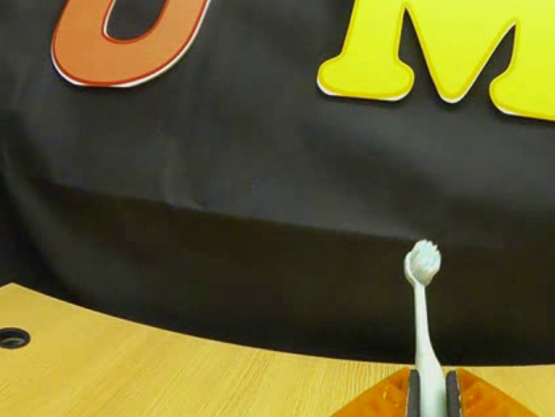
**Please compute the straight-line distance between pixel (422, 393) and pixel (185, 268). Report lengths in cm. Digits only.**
41.1

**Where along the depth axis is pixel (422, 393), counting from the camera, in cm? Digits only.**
12.3

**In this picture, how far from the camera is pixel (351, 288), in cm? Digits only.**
45.9

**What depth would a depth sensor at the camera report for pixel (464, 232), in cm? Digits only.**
41.8

